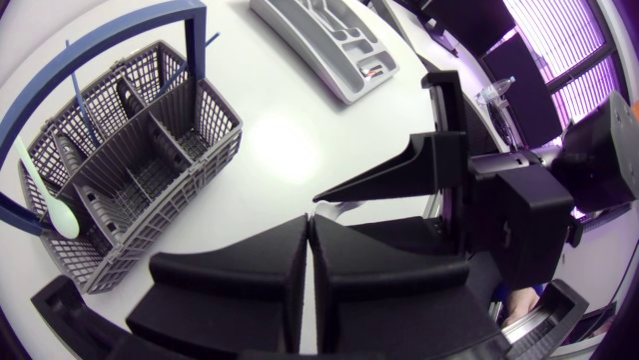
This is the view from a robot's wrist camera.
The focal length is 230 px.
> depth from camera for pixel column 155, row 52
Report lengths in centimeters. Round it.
Around 19 centimeters.
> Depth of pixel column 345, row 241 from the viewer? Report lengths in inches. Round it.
Around 3 inches.
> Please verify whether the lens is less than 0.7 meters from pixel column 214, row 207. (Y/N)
Y.
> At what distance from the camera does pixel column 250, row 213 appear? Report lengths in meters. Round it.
Around 0.29 meters.
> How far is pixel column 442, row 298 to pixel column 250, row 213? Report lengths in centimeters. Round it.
Around 28 centimeters.
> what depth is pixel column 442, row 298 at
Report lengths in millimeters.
Around 36 millimeters.
